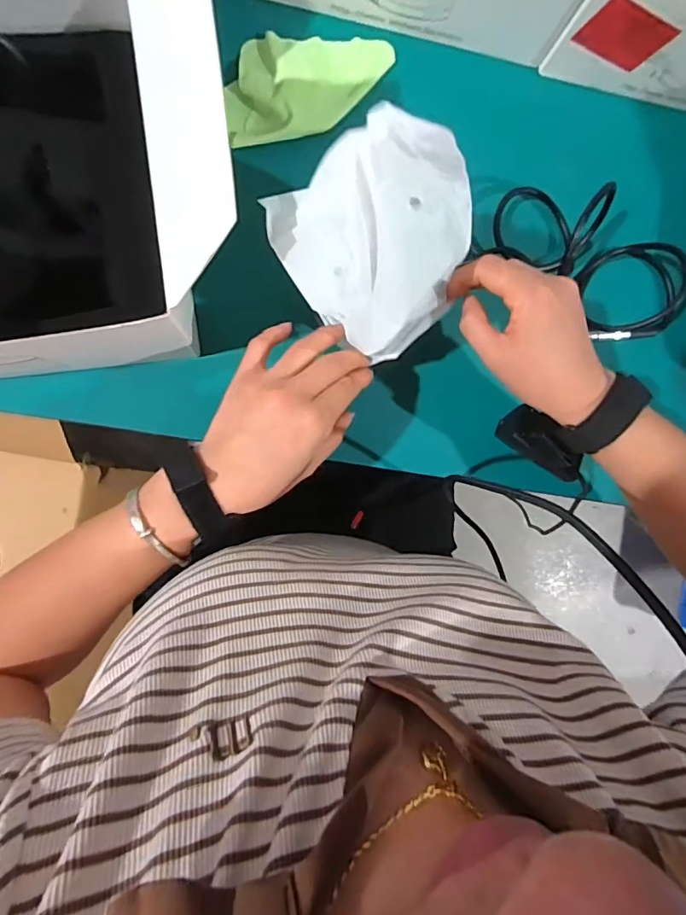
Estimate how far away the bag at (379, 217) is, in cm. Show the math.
Edge pixels: (300, 293), (464, 157)
True size: about 13.2 cm
Apparent size = sqrt((464 - 300)^2 + (293 - 157)^2) = 213 px
Focal length: about 500 px
Depth = focal length * true size / apparent size = 500 * 13.2 / 213 = 31.0 cm
